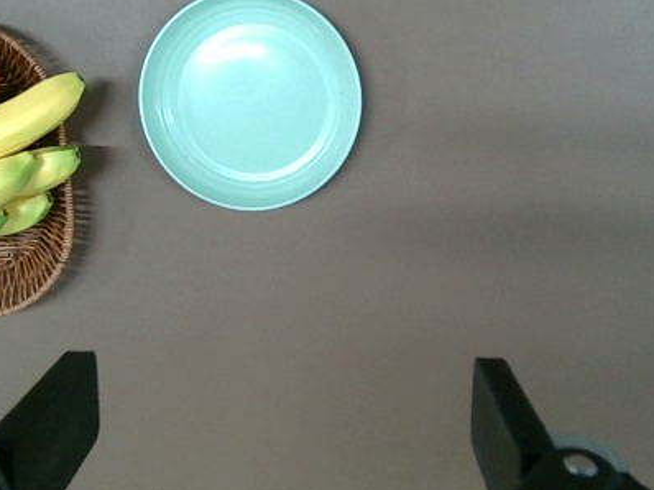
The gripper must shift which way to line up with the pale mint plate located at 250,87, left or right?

left

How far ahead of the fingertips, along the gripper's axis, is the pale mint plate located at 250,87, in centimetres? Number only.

42.8

